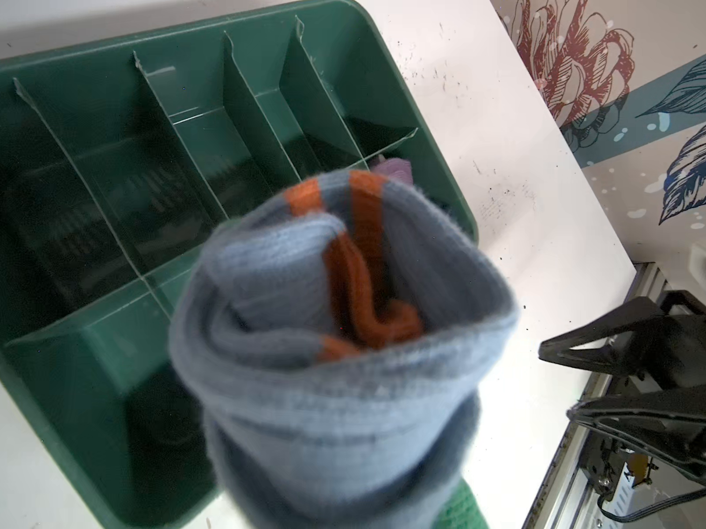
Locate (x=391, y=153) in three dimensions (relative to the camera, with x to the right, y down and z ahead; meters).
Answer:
(0.036, -0.099, 0.281)

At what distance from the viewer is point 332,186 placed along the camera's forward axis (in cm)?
7.6

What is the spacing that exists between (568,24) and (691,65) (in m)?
0.17

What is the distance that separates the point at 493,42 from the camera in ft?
1.51

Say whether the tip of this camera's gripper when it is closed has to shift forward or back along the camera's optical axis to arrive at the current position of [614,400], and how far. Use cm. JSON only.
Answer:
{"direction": "forward", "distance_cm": 9.8}

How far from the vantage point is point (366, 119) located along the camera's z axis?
11.71 inches

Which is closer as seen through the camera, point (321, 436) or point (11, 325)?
point (321, 436)

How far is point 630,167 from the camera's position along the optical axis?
0.53 meters

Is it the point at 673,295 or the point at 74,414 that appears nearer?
the point at 74,414

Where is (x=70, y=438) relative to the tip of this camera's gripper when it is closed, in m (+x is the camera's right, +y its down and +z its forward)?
(-0.128, 0.027, 0.041)

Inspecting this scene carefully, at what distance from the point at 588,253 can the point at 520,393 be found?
265 millimetres

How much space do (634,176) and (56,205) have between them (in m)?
0.79

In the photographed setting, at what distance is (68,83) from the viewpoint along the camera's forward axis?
0.17 m

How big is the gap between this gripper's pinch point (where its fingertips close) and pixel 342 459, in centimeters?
4.7

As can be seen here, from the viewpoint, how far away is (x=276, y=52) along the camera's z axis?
0.830ft

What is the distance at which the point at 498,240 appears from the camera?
40.9 centimetres

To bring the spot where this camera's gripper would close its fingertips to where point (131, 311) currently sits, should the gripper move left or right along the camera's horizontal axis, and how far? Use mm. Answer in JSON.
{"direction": "left", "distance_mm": 164}

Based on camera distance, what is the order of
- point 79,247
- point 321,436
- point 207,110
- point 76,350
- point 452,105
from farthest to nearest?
1. point 452,105
2. point 207,110
3. point 79,247
4. point 76,350
5. point 321,436

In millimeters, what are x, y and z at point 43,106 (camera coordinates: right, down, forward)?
(-186, -89, 170)

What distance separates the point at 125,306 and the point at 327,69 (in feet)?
0.88

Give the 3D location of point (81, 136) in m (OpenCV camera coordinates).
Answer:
(-0.195, -0.086, 0.205)

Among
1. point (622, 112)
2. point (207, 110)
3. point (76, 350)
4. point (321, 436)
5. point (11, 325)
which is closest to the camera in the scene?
point (321, 436)

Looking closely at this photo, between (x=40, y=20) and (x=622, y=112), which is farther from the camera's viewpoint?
(x=622, y=112)

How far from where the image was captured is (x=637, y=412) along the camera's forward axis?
187mm

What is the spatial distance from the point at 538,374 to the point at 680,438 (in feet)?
0.73

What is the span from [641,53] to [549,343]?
1.575 feet

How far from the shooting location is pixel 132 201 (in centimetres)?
22.8
